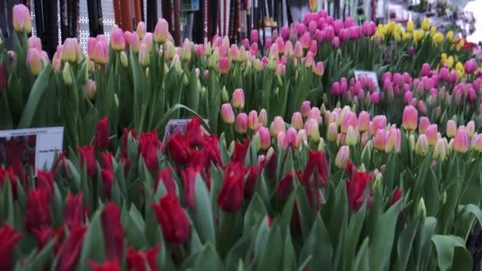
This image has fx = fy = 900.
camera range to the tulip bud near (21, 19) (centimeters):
208.4
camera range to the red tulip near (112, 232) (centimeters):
124.5
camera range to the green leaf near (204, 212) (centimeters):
141.1
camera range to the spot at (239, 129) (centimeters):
213.8
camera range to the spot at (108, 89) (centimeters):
208.1
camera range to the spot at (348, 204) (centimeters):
152.3
